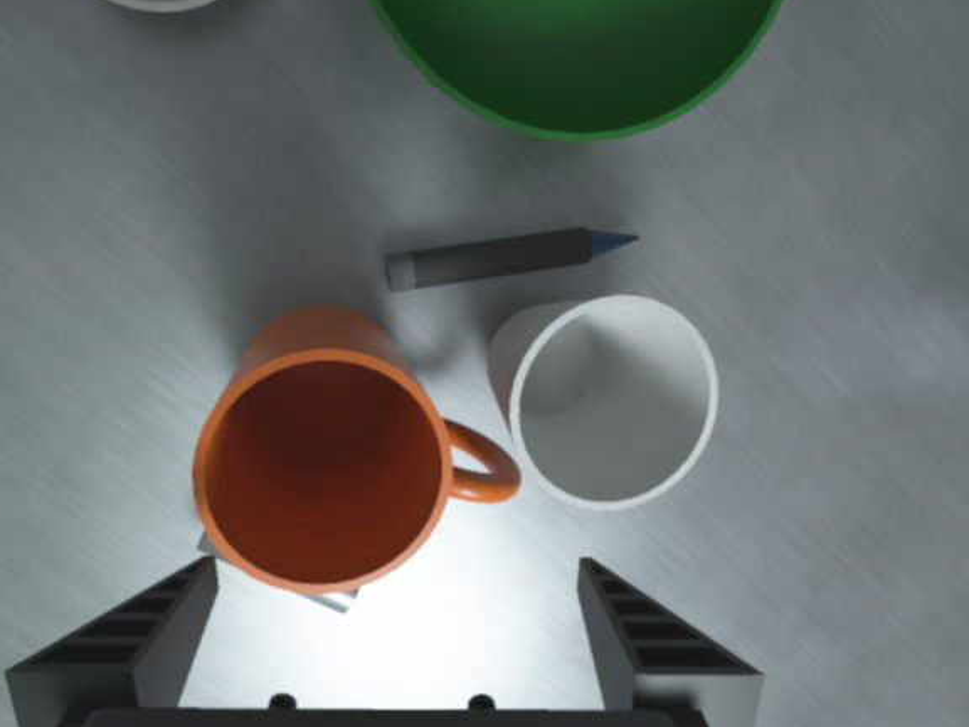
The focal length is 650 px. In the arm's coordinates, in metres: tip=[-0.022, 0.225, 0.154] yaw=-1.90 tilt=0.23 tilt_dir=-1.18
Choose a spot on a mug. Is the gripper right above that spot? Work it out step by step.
Mug: at (332, 456)
Spot straight below the gripper: (362, 424)
Gap right in the image ≈ -0.014 m
Gap up in the image ≈ -0.013 m
Image right, in the arm's axes = (cos(yaw), sin(yaw)) = (cos(-1.90), sin(-1.90)) = (-0.323, -0.946)
Image up, in the arm's axes = (-sin(yaw), cos(yaw)) = (0.946, -0.323)
Move = gap right × image right + gap up × image up = -0.014 × (-0.323, -0.946) + (-0.013) × (0.946, -0.323) = (-0.008, 0.017) m
Goal = tip + move = (-0.022, 0.225) + (-0.008, 0.017) = (-0.030, 0.242) m
Length of the move = √((-0.008)² + 0.017²) = 0.019 m
Lined up (within 0.02 m)? 0.019 < 0.02, so yes
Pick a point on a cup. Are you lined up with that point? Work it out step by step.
Cup: at (604, 397)
Spot straight below the gripper: (362, 424)
Gap right in the image ≈ 0.106 m
Gap up in the image ≈ 0.012 m
Image right, in the arm's axes = (cos(yaw), sin(yaw)) = (cos(-1.90), sin(-1.90)) = (-0.323, -0.946)
Image up, in the arm's axes = (-sin(yaw), cos(yaw)) = (0.946, -0.323)
Move = gap right × image right + gap up × image up = 0.106 × (-0.323, -0.946) + 0.012 × (0.946, -0.323) = (-0.023, -0.104) m
Goal = tip + move = (-0.022, 0.225) + (-0.023, -0.104) = (-0.045, 0.121) m
Length of the move = √((-0.023)² + (-0.104)²) = 0.107 m
Lined up (within 0.02 m)? 0.107 ≥ 0.02, so no
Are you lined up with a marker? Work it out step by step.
Marker: at (498, 258)
Spot straight below the gripper: (362, 424)
Gap right in the image ≈ 0.056 m
Gap up in the image ≈ 0.073 m
Image right, in the arm's axes = (cos(yaw), sin(yaw)) = (cos(-1.90), sin(-1.90)) = (-0.323, -0.946)
Image up, in the arm's axes = (-sin(yaw), cos(yaw)) = (0.946, -0.323)
Move = gap right × image right + gap up × image up = 0.056 × (-0.323, -0.946) + 0.073 × (0.946, -0.323) = (0.051, -0.077) m
Goal = tip + move = (-0.022, 0.225) + (0.051, -0.077) = (0.029, 0.148) m
Length of the move = √(0.051² + (-0.077)²) = 0.092 m
Lined up (within 0.02 m)? 0.092 ≥ 0.02, so no
